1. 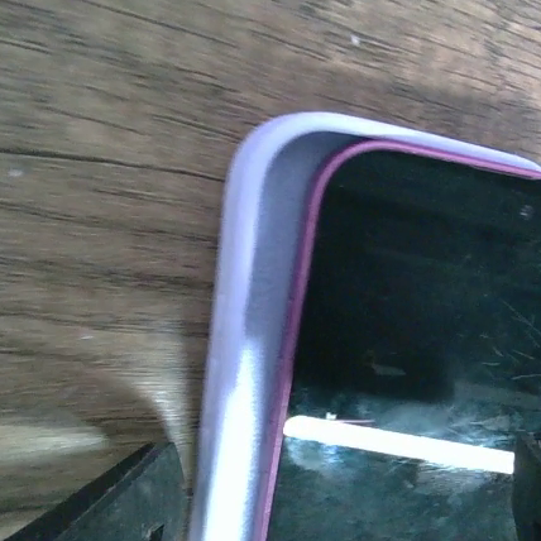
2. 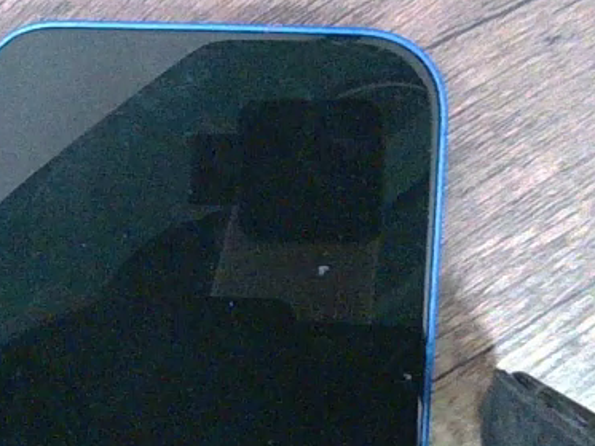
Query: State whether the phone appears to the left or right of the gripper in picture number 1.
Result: right
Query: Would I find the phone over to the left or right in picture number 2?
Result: left
